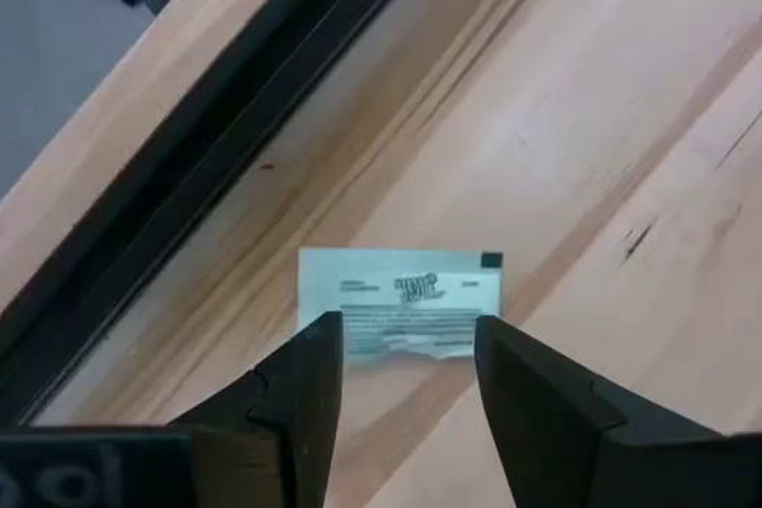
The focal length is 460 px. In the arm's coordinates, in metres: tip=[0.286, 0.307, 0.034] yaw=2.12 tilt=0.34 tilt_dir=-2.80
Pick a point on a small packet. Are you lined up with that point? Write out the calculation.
Small packet: pixel (413, 295)
Where the gripper would land: (397, 317)
Gap right in the image: about 0.006 m
Gap up in the image: about 0.007 m
Image right, in the arm's axes = (cos(yaw), sin(yaw)) = (cos(2.12), sin(2.12)) = (-0.522, 0.853)
Image up, in the arm's axes = (-sin(yaw), cos(yaw)) = (-0.853, -0.522)
Move = gap right * image right + gap up * image up = 0.006 * (-0.522, 0.853) + 0.007 * (-0.853, -0.522) = (-0.009, 0.001) m
Target = tip + move = (0.286, 0.307) + (-0.009, 0.001) = (0.277, 0.308) m
Length of the move = sqrt((-0.009)^2 + 0.001^2) = 0.009 m
Lined up (within 0.02 m)? 0.009 < 0.02, so yes
